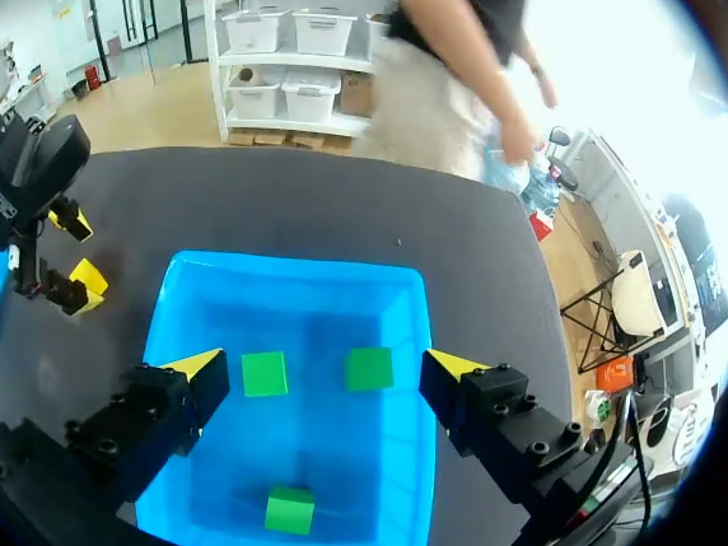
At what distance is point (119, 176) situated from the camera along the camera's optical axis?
0.248 m

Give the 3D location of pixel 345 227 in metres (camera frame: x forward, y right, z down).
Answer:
(0.274, -0.019, -0.047)

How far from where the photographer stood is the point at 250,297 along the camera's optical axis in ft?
0.612

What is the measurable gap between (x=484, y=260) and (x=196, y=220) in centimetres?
32.4

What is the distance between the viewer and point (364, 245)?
0.268 m

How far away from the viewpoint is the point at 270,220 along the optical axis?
261 mm

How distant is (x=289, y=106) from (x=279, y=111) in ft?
0.341

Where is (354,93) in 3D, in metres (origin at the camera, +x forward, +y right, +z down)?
(1.217, -0.028, -0.963)

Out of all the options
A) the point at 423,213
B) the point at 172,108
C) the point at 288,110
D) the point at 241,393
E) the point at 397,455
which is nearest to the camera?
the point at 397,455

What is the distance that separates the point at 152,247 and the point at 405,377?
26.9 cm

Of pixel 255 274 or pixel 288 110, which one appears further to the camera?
pixel 288 110

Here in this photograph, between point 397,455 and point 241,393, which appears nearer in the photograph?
point 397,455

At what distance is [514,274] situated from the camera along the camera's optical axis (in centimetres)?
29.4

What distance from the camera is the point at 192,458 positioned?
0.140 metres

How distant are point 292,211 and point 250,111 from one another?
1301mm

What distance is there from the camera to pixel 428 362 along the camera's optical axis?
0.115 metres

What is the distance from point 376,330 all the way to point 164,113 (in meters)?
2.279

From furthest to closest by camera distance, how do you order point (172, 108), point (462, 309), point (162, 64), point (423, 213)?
point (162, 64) → point (172, 108) → point (423, 213) → point (462, 309)

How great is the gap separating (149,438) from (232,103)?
1.643 meters

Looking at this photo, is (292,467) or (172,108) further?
(172,108)

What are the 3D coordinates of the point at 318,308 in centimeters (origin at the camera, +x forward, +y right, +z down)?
(20.5, -3.5, 2.8)

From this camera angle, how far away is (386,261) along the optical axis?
26.4 cm

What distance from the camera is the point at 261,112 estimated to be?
1170mm
